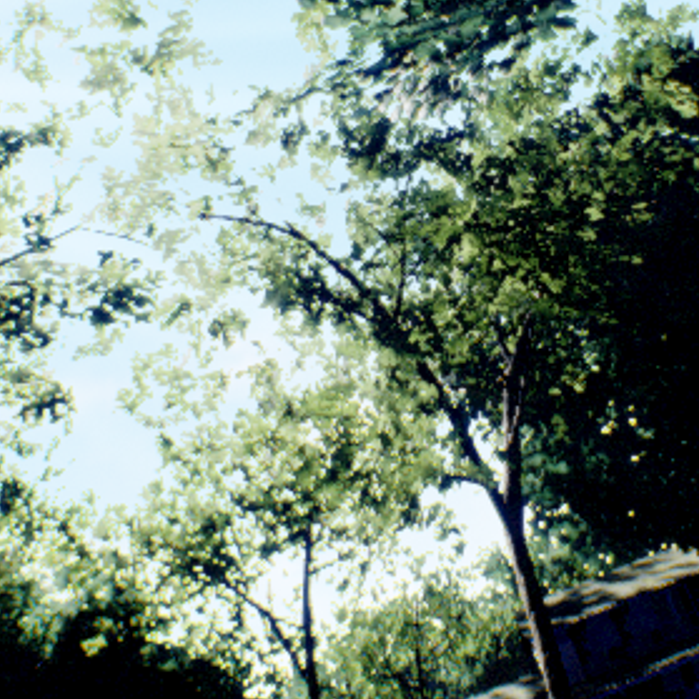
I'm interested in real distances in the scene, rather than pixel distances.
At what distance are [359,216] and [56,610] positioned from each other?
166 ft

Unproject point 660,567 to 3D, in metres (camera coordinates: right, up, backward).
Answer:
(18.50, -12.43, -47.79)

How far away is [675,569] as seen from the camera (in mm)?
46106

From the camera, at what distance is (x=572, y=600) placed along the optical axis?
160 feet

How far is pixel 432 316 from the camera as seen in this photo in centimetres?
2735

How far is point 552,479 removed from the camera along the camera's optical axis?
3736 cm

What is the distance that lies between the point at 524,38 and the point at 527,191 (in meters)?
12.8

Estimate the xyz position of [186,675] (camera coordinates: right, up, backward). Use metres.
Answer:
(-9.69, -19.95, -57.36)

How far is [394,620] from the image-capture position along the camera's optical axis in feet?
265

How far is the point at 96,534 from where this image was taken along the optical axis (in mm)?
56867

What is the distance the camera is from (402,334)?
2176 cm

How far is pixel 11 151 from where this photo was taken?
53.4 feet

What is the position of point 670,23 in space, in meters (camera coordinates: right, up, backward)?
(10.02, 10.14, -22.59)

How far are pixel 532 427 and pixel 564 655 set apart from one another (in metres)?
13.5

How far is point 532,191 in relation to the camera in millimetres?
24211
